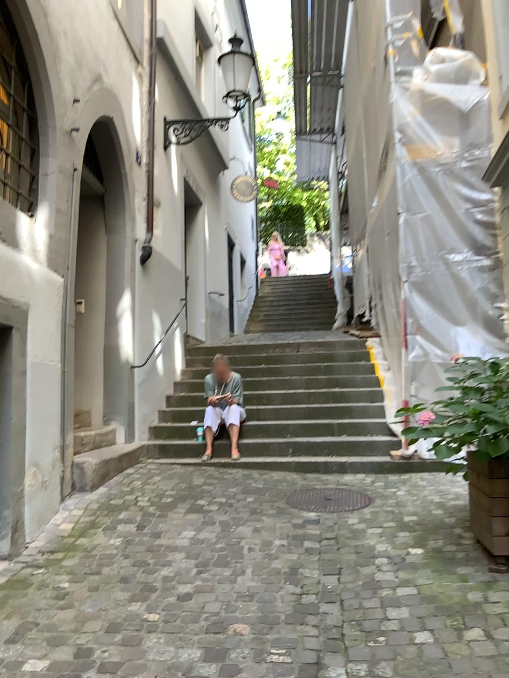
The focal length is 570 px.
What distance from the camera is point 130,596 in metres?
2.85

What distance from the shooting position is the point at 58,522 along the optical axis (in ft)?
12.9

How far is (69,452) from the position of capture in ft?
14.7

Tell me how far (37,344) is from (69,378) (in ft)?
2.41

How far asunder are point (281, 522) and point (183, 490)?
3.45ft

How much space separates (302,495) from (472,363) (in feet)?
6.52

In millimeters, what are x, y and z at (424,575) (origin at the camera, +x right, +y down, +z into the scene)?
(860, 1213, 2898)

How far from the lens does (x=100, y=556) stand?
11.0 feet

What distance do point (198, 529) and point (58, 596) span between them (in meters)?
1.06

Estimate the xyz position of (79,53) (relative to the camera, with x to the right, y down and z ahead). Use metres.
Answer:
(-1.33, -2.14, 4.28)

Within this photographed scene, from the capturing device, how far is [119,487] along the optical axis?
467cm

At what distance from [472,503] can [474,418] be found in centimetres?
71

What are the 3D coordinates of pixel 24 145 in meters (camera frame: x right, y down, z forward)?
(-1.67, -1.38, 4.11)

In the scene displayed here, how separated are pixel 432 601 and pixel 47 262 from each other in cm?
327

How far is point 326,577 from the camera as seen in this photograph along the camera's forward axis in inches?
117

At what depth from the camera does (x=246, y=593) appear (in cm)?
283

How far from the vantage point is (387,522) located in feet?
12.4

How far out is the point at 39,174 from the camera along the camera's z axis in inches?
164
